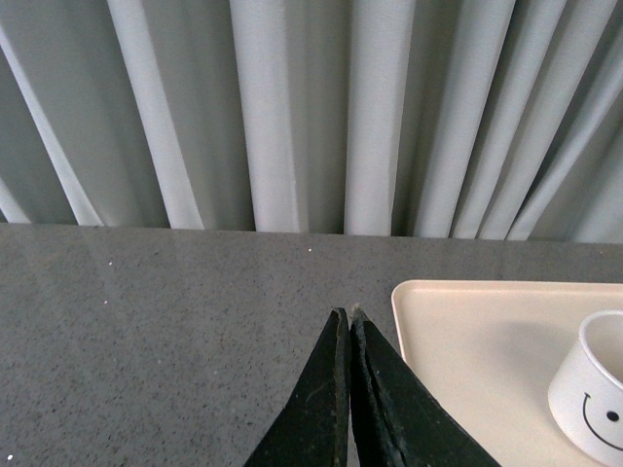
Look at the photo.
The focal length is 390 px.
(1) what is distance of the spot at x=100, y=409 to the camera
Solution: 32.9 cm
(2) Which is at a greater distance from the camera, the spot at x=85, y=290 or the spot at x=263, y=380?
Solution: the spot at x=85, y=290
(3) How far is the spot at x=257, y=185 from me, looking through this camera?
Solution: 52.0 cm
(4) Does the gap between the lens and the spot at x=208, y=258 exceed 30 cm? (yes/no)
Solution: yes
(5) Checking: how far is the spot at x=523, y=216 from my camera right now?
Solution: 52.7 cm
